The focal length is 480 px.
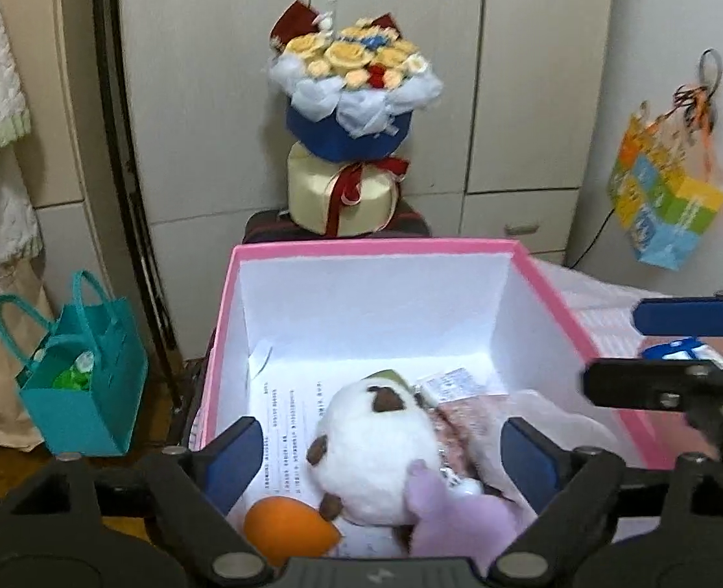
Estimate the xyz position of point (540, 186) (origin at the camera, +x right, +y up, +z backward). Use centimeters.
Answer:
(44.9, 27.4, -114.4)

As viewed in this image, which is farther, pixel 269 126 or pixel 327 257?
pixel 269 126

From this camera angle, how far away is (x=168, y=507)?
0.076 metres

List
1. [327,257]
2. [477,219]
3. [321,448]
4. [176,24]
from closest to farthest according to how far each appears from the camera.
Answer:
[321,448]
[327,257]
[176,24]
[477,219]

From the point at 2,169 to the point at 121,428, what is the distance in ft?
2.034

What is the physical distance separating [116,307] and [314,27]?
685 mm

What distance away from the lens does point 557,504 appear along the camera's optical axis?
0.076m

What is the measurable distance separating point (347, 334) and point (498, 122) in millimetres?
833

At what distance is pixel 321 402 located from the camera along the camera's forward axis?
354 millimetres

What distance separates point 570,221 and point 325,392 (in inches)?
42.94

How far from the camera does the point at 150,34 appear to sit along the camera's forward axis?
74.1cm

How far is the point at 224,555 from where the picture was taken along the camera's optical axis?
6.3cm

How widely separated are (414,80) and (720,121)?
0.594m

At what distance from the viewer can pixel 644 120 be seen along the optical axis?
32.16 inches

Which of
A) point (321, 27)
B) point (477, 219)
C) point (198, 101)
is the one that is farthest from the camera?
point (477, 219)

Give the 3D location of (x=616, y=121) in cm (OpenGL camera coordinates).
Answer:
(62.2, 43.0, -101.7)

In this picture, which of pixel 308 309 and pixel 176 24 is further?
pixel 176 24

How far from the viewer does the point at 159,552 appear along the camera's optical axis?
6.0cm

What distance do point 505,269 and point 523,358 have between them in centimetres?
6.8

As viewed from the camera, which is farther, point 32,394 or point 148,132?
point 148,132

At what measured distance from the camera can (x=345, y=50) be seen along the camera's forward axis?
644mm

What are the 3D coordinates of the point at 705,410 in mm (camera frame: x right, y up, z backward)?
(103, -34, -115)

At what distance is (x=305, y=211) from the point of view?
83.6 centimetres
